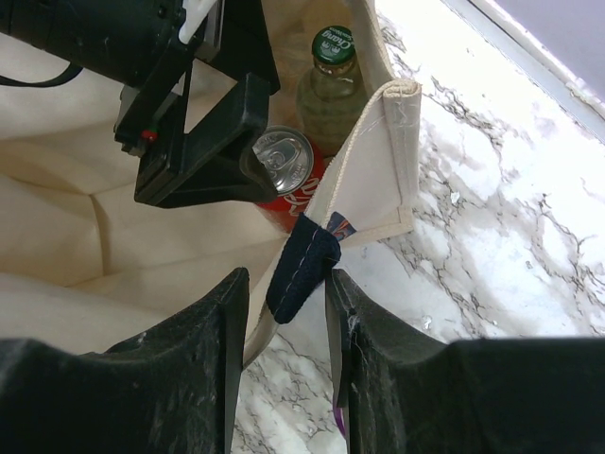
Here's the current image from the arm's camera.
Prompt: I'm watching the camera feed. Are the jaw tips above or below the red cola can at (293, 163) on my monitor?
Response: below

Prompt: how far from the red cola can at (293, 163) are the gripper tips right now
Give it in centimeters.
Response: 13.2 cm

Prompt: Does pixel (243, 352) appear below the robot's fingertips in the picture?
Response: yes

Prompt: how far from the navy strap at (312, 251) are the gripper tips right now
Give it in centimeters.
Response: 1.7 cm

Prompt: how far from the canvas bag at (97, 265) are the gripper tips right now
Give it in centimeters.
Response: 28.9 cm

